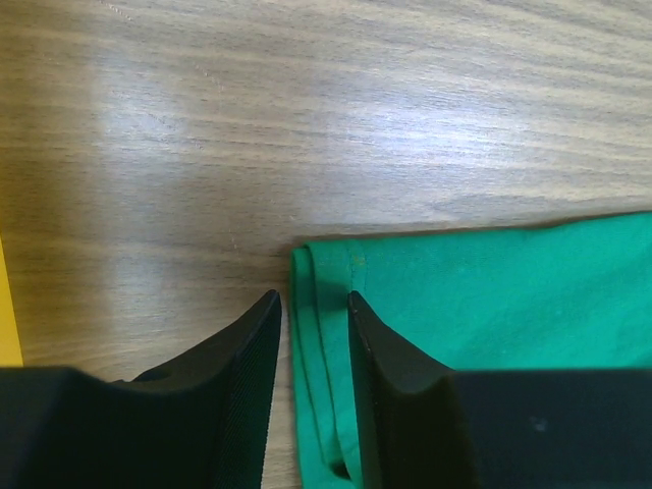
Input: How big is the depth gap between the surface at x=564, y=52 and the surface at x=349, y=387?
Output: 82 millimetres.
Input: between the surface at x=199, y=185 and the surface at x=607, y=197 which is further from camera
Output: The surface at x=607, y=197.
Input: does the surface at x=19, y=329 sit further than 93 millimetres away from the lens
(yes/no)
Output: Yes.
